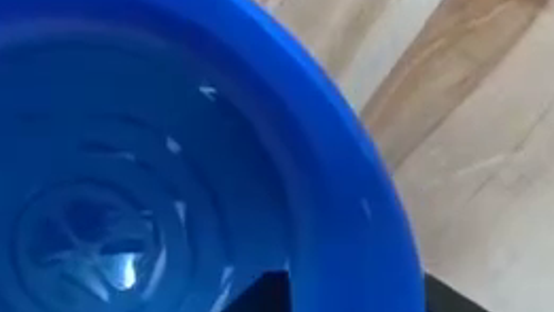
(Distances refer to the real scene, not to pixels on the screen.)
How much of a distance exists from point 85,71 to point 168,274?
0.142 ft

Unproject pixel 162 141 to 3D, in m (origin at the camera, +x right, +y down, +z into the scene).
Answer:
(-0.022, -0.003, 0.134)

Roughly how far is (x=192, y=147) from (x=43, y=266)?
3.9 cm

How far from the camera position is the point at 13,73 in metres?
0.13

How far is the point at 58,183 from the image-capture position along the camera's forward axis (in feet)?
0.45

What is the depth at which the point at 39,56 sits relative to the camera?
12.9cm

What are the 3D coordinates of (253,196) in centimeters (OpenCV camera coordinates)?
(-0.5, 0.8, 13.5)

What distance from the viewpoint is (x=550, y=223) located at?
14.4cm

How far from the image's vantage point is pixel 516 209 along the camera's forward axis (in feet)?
0.47

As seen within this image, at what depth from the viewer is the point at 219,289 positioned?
13.9 cm

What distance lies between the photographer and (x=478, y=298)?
0.15m

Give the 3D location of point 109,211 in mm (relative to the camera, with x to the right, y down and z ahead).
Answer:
(-33, 11, 138)

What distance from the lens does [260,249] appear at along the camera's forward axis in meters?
0.14

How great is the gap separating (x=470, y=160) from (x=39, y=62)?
0.09m

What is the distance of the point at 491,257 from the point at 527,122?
0.03 metres

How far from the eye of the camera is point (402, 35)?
5.42 inches
